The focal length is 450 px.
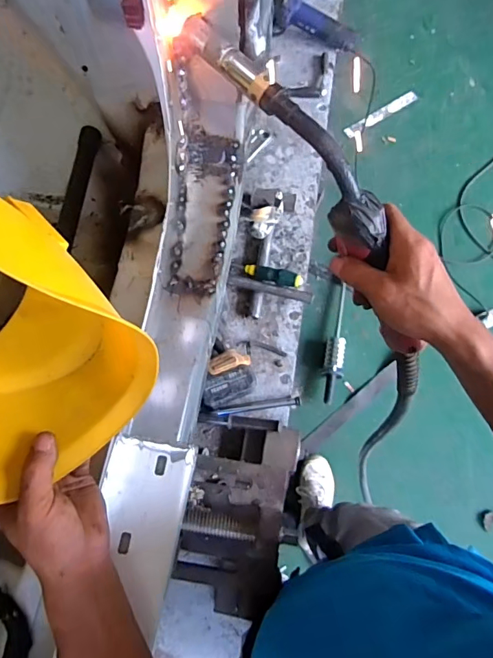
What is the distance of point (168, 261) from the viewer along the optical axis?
1.687ft

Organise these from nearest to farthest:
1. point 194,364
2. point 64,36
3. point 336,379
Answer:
point 194,364 → point 64,36 → point 336,379

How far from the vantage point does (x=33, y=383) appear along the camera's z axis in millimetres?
412

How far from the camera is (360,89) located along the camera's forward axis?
180.1 cm

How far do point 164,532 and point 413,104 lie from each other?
1991 mm

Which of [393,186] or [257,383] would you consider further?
[393,186]

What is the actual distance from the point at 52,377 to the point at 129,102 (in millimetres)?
405

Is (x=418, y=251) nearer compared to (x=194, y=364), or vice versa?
(x=418, y=251)

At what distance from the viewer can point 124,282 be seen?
0.523 m

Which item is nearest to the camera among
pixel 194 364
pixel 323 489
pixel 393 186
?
pixel 194 364

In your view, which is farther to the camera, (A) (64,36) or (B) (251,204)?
(B) (251,204)

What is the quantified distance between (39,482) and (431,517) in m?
1.373

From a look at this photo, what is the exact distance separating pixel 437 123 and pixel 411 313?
1.832 meters

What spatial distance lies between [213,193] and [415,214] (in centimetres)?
138.2

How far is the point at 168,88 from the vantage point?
40.6 cm

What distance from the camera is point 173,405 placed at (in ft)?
1.612

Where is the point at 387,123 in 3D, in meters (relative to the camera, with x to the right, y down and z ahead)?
(0.573, -0.836, 1.816)

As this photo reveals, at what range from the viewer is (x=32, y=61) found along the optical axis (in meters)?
0.655

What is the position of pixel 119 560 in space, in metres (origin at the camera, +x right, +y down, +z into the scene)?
(-0.124, 0.226, 0.436)

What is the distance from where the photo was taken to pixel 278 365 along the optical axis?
0.966 meters

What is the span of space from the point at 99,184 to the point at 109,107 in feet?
0.352

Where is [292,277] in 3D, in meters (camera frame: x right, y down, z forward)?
(0.098, -0.111, 0.959)

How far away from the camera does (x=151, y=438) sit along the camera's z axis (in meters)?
0.472
